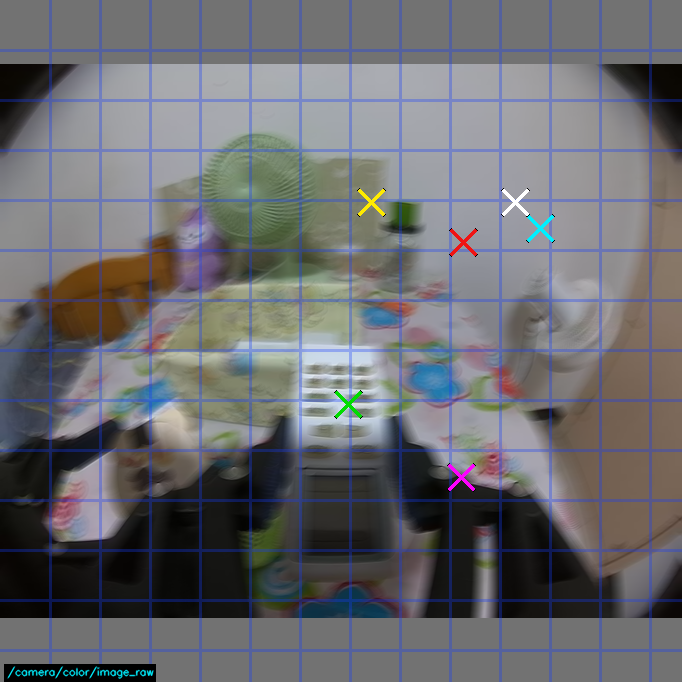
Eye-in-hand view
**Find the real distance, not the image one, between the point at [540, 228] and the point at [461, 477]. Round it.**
81 cm

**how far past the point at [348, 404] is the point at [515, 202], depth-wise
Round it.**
37 cm

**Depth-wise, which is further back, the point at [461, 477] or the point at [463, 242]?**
the point at [463, 242]

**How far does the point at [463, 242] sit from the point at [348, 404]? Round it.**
65 cm

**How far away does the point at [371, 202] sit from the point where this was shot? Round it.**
54 cm

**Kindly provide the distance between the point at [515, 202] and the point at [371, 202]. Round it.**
40 cm

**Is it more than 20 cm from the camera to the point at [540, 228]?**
yes

